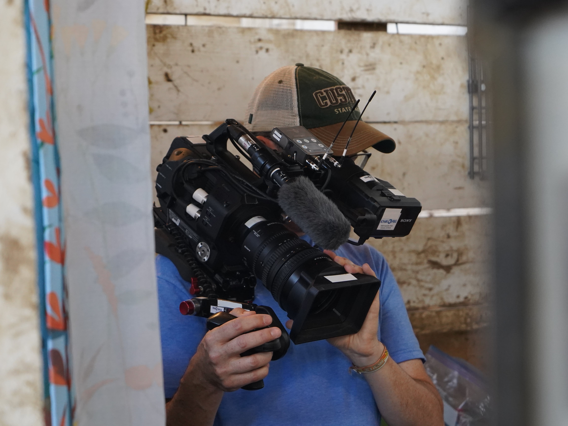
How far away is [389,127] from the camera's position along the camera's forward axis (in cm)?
207

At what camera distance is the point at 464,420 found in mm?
1602

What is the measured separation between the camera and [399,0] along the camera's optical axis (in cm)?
203

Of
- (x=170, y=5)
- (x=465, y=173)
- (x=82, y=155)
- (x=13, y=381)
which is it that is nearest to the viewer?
(x=13, y=381)

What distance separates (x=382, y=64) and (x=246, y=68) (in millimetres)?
528

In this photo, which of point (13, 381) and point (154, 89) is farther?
point (154, 89)

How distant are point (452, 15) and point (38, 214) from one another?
26cm

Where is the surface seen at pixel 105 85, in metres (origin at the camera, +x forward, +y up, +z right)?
(0.40, 0.09, -0.13)

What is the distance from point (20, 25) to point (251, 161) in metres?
0.66

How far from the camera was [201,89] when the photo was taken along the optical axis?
1.88 m

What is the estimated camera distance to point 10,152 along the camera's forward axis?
0.32 metres

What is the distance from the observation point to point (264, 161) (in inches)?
37.0

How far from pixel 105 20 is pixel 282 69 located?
935mm

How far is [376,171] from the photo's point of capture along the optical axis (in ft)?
6.83

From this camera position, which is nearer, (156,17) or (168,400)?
(168,400)

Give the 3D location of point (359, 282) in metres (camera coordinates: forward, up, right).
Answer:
(0.84, -0.11, 0.12)

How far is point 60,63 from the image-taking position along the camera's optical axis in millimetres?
375

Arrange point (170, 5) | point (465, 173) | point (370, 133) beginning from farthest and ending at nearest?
point (465, 173)
point (170, 5)
point (370, 133)

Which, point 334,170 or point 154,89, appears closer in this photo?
point 334,170

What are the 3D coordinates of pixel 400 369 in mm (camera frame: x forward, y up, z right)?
(1080, -317, 237)

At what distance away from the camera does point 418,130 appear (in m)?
2.11

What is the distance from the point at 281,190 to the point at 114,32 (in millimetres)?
502

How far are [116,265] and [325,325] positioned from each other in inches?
21.5
